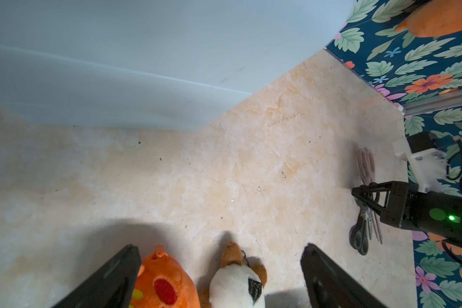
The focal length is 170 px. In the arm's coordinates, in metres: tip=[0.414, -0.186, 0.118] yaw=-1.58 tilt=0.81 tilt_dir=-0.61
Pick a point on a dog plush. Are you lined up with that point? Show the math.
Dog plush: at (239, 280)
Where the gripper would land if lowered straight down: (175, 221)
Error right in the image ≈ 0.060 m
Error up in the image ≈ -0.055 m
Image right, in the arm's axes = (cos(yaw), sin(yaw)) = (cos(-1.58), sin(-1.58)) = (-0.009, -1.000)
Image up, in the arm's axes = (-sin(yaw), cos(yaw)) = (1.000, -0.009)
Move = error right · image right + error up · image up = 0.060 · (-0.009, -1.000) + (-0.055) · (1.000, -0.009) = (-0.056, -0.060) m
New position = tip + move = (0.414, -0.186) + (-0.056, -0.060) = (0.358, -0.246) m
Length of the move = √((-0.056)² + (-0.060)²) = 0.082 m
Lined up (within 0.02 m)? 0.082 ≥ 0.02, so no
